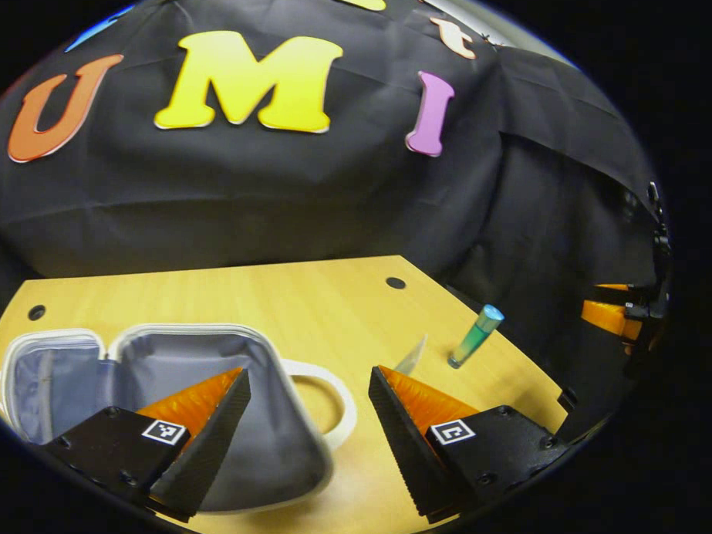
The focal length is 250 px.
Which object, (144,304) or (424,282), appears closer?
(144,304)

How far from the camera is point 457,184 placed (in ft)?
2.271

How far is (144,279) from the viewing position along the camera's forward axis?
0.388 metres

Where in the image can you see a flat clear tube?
[412,356]

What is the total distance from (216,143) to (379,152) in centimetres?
37.7

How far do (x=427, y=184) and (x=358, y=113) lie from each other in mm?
315

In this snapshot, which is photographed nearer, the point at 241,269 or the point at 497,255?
the point at 241,269

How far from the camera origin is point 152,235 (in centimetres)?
37.9

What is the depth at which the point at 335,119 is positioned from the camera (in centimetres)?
45.3

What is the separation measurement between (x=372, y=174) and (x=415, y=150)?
16.0 centimetres

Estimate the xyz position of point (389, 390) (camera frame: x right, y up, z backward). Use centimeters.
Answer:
(2.0, -7.1, -11.1)

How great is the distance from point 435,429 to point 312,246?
1.873 ft

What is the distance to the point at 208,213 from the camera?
42.7 centimetres

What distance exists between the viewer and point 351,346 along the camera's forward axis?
0.401 meters

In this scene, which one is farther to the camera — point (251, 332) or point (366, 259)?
point (366, 259)

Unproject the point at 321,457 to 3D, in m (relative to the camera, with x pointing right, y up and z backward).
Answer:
(-0.022, -0.199, -0.162)

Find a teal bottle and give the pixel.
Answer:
(475, 336)

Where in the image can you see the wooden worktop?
(287, 297)

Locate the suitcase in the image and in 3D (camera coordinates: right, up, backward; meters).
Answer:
(268, 444), at (-0.088, -0.229, -0.198)

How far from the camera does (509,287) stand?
36.68 inches

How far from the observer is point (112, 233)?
1.040ft
